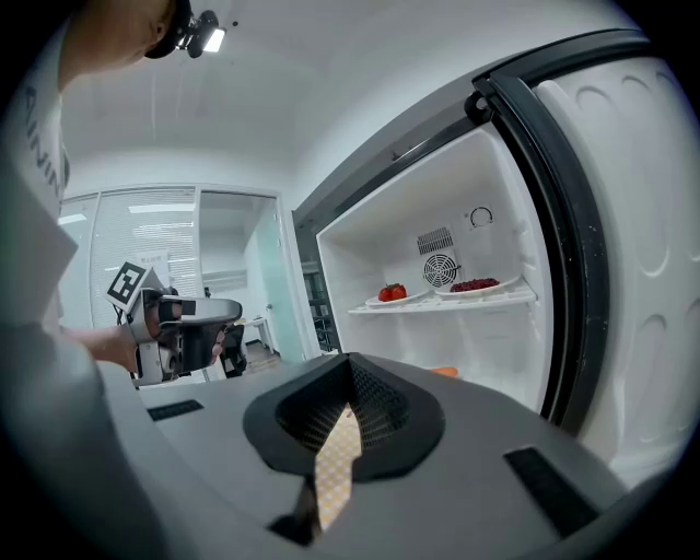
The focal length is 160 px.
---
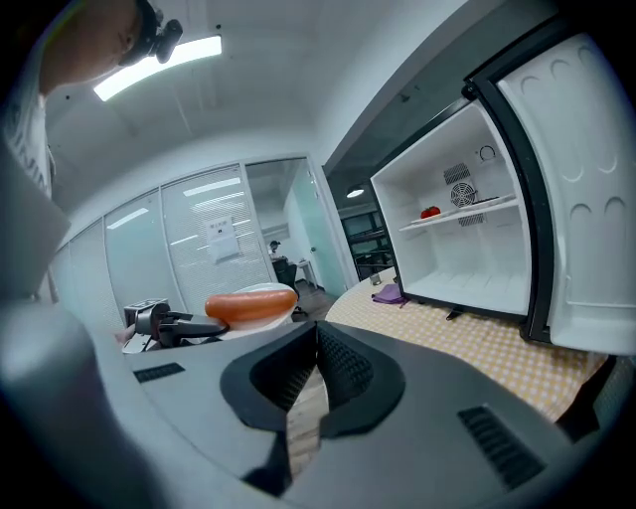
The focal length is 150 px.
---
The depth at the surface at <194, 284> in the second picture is 1304 mm.
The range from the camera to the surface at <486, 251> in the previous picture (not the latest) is 277 mm.
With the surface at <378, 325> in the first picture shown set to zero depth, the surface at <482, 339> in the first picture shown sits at -132 mm.
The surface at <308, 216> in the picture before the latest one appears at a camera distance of 2054 mm.
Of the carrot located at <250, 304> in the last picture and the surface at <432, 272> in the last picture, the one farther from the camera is the surface at <432, 272> in the last picture.
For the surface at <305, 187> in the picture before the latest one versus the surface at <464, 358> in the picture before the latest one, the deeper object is the surface at <305, 187> in the picture before the latest one.
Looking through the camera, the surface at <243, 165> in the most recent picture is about 1548 mm away.
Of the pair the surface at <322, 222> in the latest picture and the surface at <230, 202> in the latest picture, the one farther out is the surface at <322, 222> in the latest picture.
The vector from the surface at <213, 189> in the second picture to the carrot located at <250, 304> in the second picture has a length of 1821 mm.
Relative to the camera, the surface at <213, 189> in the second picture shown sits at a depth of 1425 mm.
